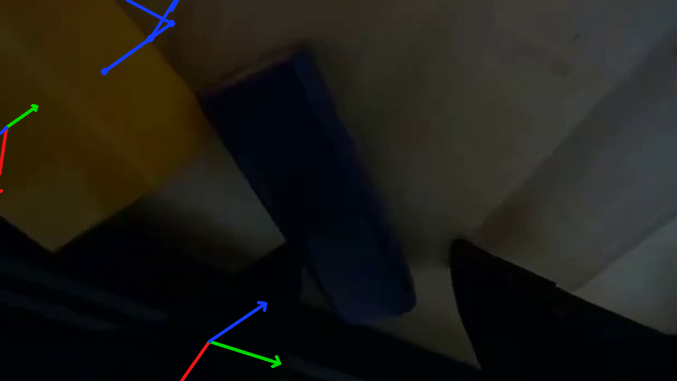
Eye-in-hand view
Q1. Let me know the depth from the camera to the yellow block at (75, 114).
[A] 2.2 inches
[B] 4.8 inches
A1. [A] 2.2 inches

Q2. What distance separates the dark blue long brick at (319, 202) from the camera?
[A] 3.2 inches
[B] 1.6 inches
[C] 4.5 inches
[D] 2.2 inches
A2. [A] 3.2 inches

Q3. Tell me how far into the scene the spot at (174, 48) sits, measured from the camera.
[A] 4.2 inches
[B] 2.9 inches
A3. [B] 2.9 inches

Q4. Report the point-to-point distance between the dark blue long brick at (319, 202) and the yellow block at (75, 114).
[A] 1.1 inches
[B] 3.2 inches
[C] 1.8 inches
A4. [C] 1.8 inches

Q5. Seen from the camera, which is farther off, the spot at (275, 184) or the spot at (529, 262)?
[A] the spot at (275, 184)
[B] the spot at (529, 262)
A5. [B] the spot at (529, 262)

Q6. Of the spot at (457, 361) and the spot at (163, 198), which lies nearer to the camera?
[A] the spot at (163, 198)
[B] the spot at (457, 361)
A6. [A] the spot at (163, 198)

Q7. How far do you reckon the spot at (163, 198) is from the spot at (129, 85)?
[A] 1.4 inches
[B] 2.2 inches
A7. [A] 1.4 inches

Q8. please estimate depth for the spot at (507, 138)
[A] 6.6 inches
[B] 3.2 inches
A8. [B] 3.2 inches

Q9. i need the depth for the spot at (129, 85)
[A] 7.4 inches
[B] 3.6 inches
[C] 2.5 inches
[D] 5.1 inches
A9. [C] 2.5 inches

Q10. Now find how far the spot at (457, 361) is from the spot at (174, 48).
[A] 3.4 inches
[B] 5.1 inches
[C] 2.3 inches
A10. [B] 5.1 inches

